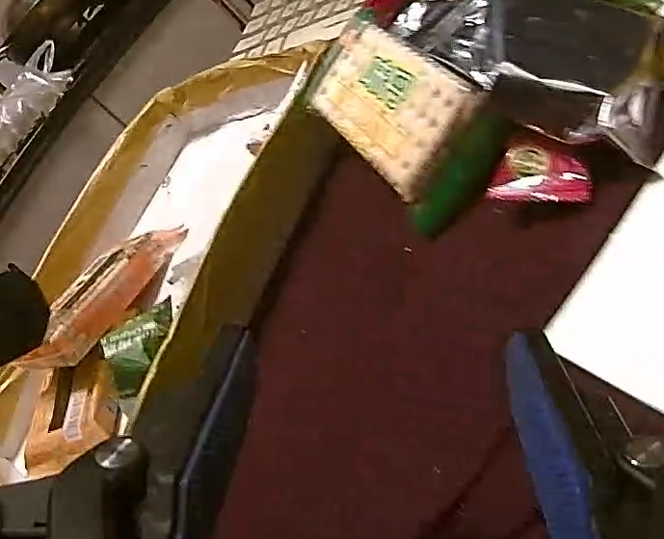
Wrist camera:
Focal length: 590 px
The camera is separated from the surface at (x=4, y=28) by 116.1 centimeters.
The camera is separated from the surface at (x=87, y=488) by 7.4 centimeters.
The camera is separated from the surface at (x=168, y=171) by 43.0 centimeters.
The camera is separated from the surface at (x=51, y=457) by 28.7 centimeters.
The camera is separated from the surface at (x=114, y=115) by 107.2 centimeters.
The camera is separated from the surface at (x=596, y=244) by 16.6 centimeters.
